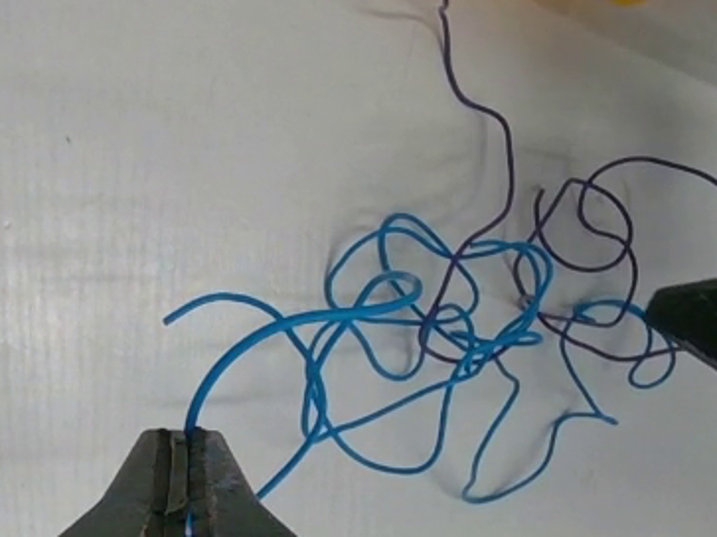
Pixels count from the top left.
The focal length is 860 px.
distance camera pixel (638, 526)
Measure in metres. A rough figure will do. 0.39
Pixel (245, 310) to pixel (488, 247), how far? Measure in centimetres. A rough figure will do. 11
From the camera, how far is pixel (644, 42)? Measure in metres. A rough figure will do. 0.38
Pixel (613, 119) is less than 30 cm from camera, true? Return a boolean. false
